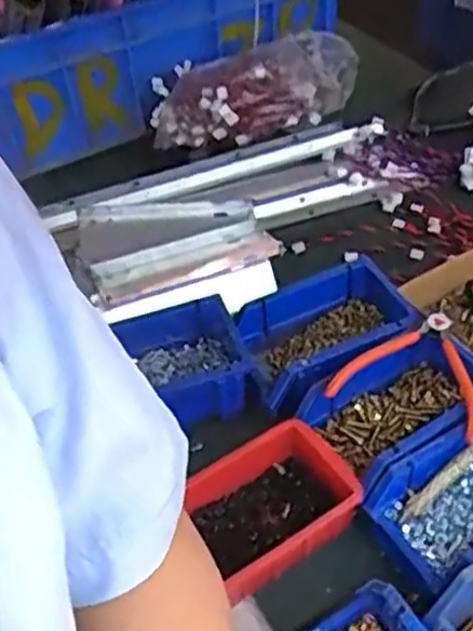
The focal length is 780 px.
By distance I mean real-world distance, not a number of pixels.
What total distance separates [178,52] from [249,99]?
0.19 metres

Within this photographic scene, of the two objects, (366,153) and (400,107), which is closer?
(366,153)

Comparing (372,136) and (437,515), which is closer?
(437,515)

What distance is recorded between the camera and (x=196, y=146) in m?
1.05

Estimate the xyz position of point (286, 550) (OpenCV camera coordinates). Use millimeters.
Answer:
(38, 180, 584)

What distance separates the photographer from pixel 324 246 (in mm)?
885

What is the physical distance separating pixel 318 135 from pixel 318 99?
0.07 m

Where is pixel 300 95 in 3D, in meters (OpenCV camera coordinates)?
(0.085, -0.286, 1.030)

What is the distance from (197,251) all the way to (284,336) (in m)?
0.13

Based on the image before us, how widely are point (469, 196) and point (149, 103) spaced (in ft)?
1.62

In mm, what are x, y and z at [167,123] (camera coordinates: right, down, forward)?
(-92, -261, 1087)

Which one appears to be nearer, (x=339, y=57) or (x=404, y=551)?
(x=404, y=551)

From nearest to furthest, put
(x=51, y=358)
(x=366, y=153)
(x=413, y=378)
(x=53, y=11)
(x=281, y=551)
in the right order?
1. (x=51, y=358)
2. (x=281, y=551)
3. (x=413, y=378)
4. (x=366, y=153)
5. (x=53, y=11)

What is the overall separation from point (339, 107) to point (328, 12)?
171 mm

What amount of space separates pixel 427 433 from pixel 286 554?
0.15 metres

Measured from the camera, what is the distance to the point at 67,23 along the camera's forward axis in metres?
1.07

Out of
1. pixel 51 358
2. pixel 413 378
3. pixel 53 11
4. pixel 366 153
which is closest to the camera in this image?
pixel 51 358

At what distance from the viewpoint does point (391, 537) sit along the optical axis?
60.1 centimetres

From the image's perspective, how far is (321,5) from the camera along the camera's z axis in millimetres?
1185

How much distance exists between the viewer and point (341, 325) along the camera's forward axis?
30.07 inches

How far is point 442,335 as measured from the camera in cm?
67.6

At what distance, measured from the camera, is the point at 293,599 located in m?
0.59

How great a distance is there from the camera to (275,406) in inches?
27.31
